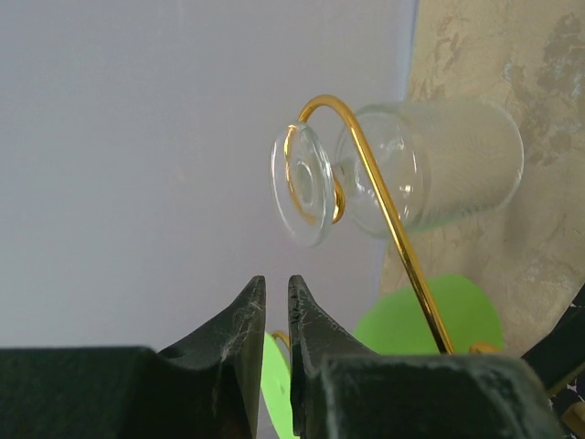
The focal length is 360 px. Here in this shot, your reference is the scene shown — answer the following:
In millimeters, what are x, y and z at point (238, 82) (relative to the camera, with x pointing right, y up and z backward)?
(-69, 163, -414)

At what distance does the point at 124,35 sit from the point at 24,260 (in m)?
0.27

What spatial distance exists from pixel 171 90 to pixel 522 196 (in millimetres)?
387

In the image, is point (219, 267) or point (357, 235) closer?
point (219, 267)

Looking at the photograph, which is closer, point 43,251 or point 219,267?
point 43,251

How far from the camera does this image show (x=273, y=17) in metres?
0.40

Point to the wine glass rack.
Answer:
(388, 220)

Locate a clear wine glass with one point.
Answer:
[430,165]

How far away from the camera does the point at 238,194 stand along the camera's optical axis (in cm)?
46.9

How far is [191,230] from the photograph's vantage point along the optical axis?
46.3 centimetres

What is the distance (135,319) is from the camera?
480 mm

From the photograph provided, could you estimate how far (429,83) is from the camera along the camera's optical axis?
0.44 m

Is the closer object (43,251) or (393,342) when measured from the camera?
(393,342)

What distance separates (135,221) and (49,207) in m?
0.09

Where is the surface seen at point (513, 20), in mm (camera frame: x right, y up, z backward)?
(207, 194, -337)

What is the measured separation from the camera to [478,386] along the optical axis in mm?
31

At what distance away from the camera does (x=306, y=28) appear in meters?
0.42

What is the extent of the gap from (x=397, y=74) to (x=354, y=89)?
6.6 centimetres

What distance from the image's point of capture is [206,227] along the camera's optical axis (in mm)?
470
